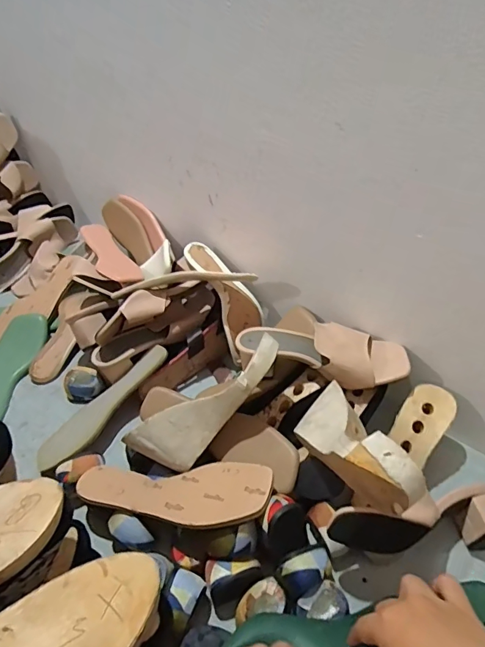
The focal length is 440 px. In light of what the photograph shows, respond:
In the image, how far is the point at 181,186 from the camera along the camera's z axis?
0.762 metres

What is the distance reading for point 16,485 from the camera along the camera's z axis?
38.1 cm

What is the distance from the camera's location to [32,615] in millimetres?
309

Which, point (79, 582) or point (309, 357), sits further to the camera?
point (309, 357)

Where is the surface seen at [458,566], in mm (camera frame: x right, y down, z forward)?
(256, 288, 522)

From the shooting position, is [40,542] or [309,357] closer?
[40,542]

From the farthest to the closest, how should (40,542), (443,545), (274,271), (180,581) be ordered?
(274,271)
(443,545)
(180,581)
(40,542)

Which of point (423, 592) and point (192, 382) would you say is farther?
point (192, 382)

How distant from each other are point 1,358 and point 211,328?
1.222 feet

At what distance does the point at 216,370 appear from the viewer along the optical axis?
2.473 ft

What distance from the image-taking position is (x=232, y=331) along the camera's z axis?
0.702 metres

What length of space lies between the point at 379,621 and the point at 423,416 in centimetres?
32.9

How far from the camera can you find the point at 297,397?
642 mm

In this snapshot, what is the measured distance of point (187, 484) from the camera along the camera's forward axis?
53.4 cm

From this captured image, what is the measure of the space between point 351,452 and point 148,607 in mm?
219

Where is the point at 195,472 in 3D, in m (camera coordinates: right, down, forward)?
(-0.059, 0.185, 0.548)

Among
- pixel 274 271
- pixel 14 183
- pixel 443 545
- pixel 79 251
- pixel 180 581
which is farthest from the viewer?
pixel 14 183

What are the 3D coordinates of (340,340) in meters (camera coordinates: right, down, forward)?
(0.134, 0.024, 0.602)

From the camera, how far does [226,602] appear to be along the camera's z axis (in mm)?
501

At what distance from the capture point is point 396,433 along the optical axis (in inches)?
23.19

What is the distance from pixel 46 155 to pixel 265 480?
98.1 cm

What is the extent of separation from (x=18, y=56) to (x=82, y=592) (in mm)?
1079

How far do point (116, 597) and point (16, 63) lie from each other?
109.1cm
